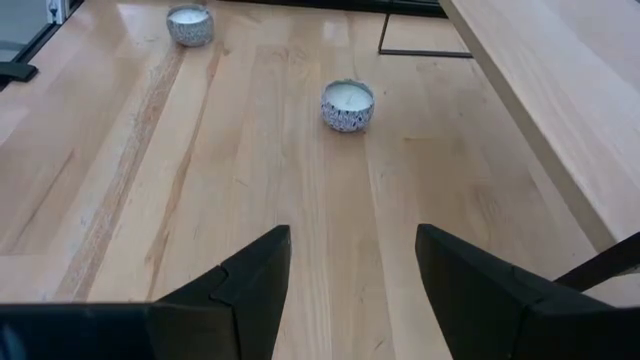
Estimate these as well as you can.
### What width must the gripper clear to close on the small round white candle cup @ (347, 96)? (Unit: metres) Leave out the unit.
0.058

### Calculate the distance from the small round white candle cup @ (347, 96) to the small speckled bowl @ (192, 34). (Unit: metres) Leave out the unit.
0.243

